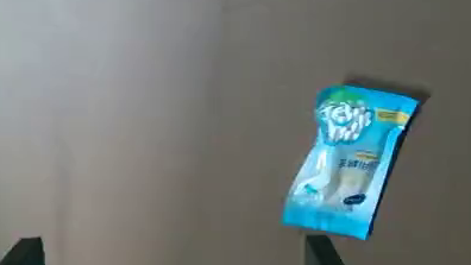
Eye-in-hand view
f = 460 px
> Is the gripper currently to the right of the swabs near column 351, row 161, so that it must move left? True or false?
false
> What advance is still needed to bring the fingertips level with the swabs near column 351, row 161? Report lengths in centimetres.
29.7 centimetres ahead.
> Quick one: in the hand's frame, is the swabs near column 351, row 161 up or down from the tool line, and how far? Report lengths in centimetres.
It's 6.0 centimetres down in the gripper's frame.
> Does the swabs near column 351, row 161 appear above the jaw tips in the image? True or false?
True.
